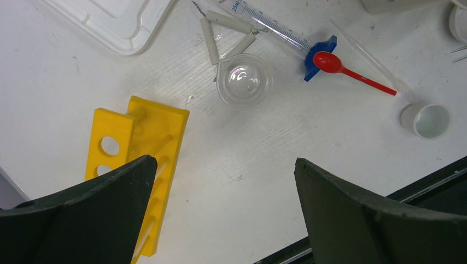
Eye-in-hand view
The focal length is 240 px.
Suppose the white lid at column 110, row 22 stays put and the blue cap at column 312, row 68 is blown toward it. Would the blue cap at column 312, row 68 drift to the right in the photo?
no

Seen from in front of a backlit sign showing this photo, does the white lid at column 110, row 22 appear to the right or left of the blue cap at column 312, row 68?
left

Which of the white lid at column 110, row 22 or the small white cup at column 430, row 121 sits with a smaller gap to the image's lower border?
the small white cup

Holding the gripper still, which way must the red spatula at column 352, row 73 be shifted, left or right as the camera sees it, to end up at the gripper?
left

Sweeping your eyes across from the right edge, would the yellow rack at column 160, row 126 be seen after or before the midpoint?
after

